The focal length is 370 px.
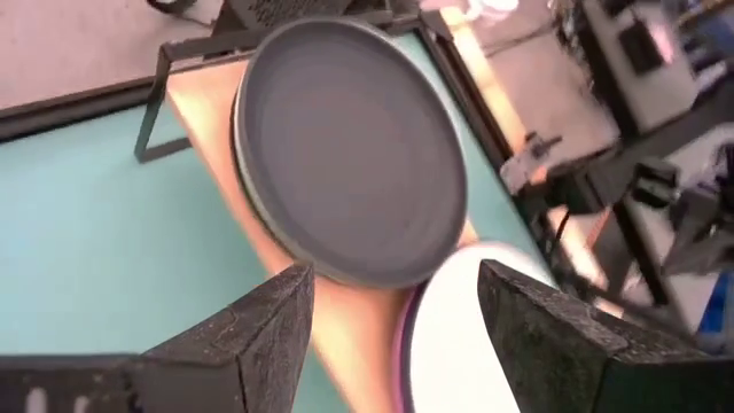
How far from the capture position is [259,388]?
66 millimetres

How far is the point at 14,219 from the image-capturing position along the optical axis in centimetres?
28.5

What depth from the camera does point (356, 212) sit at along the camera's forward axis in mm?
282

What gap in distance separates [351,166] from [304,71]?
0.253 ft

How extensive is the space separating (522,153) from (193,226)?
0.537 metres

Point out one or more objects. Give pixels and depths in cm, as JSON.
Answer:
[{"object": "dark grey plate", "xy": [350, 149], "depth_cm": 29.4}]

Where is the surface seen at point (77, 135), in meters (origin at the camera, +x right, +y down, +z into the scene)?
(-0.254, -0.064, 0.319)

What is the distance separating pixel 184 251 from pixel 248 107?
0.628 ft

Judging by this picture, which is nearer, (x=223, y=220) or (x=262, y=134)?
(x=262, y=134)

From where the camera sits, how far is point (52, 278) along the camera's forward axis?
28.8 centimetres

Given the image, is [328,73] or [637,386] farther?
[328,73]

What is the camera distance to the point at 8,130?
0.282 metres

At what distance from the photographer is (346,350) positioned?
252 millimetres

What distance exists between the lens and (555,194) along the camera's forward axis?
538mm

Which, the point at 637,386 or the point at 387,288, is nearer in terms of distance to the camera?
the point at 637,386

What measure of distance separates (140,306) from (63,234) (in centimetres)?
8.4

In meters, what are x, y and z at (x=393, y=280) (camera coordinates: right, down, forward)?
(0.016, 0.047, 0.249)

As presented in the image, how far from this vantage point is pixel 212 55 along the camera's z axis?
0.253 m
